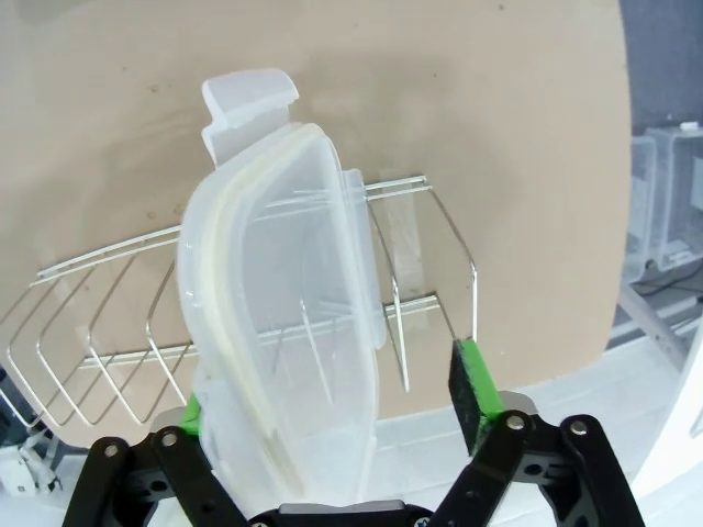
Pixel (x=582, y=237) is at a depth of 26.5 cm.
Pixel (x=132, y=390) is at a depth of 30.8 cm.
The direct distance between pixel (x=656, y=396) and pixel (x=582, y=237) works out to 151.5 cm.
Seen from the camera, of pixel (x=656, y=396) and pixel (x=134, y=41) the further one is pixel (x=656, y=396).
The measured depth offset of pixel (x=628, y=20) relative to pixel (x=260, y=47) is 70.4 cm.
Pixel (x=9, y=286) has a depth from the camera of 25.2 cm.
